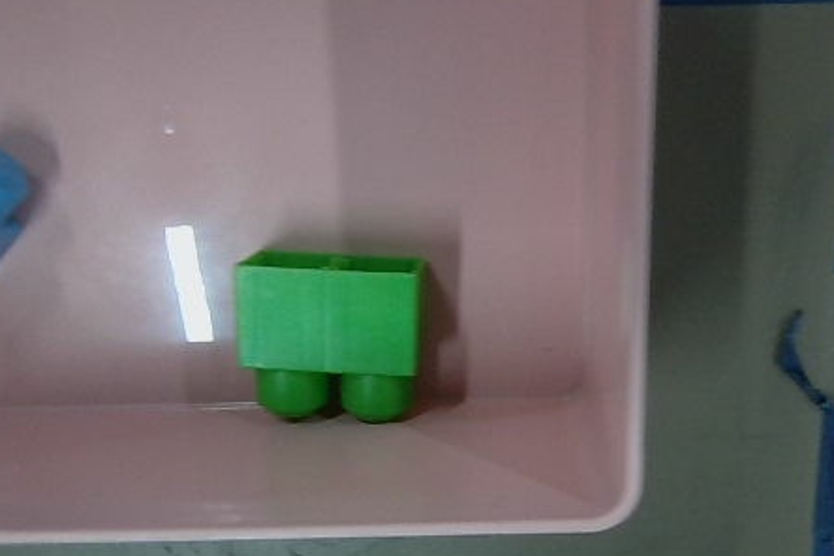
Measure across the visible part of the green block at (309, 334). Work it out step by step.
True span ≈ 6.4 cm
Endpoints: (239, 331), (419, 341)
Span in the image = √((419 - 239)² + (341 - 331)²) = 180 px
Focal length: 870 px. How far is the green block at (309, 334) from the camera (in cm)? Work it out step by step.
Depth = focal length × true span / span in the image = 870 × 6.4 / 180 = 30.9 cm
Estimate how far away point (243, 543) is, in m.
0.37
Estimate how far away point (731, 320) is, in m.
0.35
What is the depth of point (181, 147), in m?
0.33
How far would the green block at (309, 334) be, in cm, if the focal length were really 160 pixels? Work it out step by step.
Depth = focal length × true span / span in the image = 160 × 6.4 / 180 = 5.7 cm
